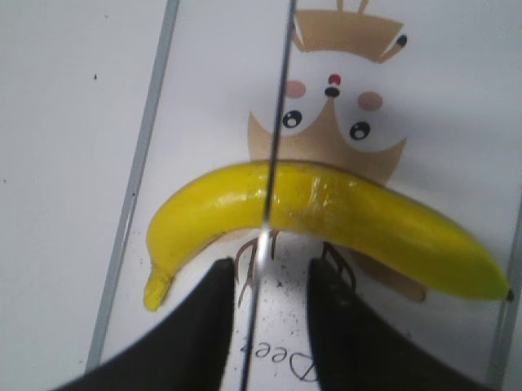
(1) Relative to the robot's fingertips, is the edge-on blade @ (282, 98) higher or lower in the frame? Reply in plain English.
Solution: In the frame, the edge-on blade @ (282, 98) appears higher than the robot's fingertips.
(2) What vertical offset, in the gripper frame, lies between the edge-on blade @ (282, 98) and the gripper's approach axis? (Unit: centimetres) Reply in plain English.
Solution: In the end effector frame, the vertical misalignment between the approach axis and the edge-on blade @ (282, 98) is 3.8 centimeters up.
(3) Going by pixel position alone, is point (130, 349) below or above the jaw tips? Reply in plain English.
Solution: In the camera image, point (130, 349) is below the jaw tips.
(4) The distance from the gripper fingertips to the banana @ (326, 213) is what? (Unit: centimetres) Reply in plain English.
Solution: The distance from the fingertips to the banana @ (326, 213) is 7.8 centimeters.
